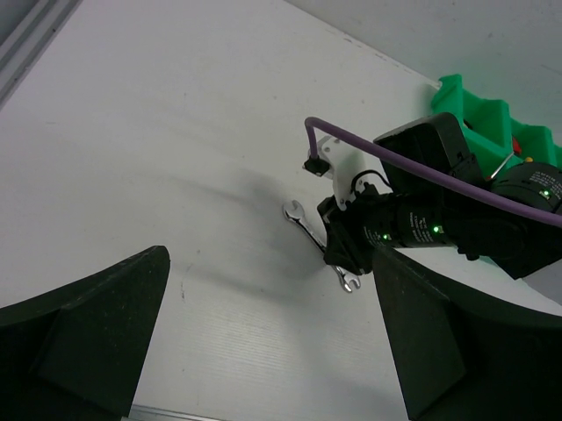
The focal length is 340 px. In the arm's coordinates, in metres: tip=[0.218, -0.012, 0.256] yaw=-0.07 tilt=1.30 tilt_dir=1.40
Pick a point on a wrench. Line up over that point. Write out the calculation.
Wrench: at (293, 210)
Going straight down, the gripper lands at: (191, 317)
Offset right in the picture ≈ 0.124 m
Offset up in the picture ≈ 0.149 m
Picture right, in the arm's axes = (cos(yaw), sin(yaw)) = (cos(-0.07), sin(-0.07)) = (0.998, -0.070)
Picture up, in the arm's axes = (-sin(yaw), cos(yaw)) = (0.070, 0.998)
Move = offset right · picture right + offset up · picture up = 0.124 · (0.998, -0.070) + 0.149 · (0.070, 0.998) = (0.134, 0.140) m
New position = tip + move = (0.218, -0.012) + (0.134, 0.140) = (0.352, 0.128) m
Distance to move = √(0.134² + 0.140²) = 0.194 m
Already lined up (within 0.02 m)? 0.194 ≥ 0.02, so no
